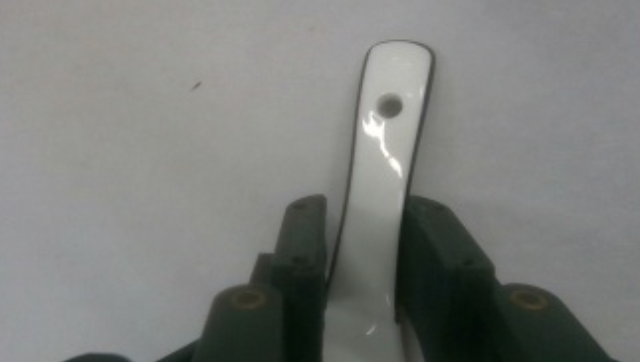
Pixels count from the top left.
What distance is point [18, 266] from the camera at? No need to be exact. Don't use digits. One hundred thirty-eight millimetres
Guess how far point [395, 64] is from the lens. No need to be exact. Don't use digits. One hundred eight millimetres
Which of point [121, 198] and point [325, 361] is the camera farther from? Point [121, 198]
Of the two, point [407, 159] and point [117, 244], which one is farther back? Point [117, 244]
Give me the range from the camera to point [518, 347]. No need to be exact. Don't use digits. Fifty-five millimetres
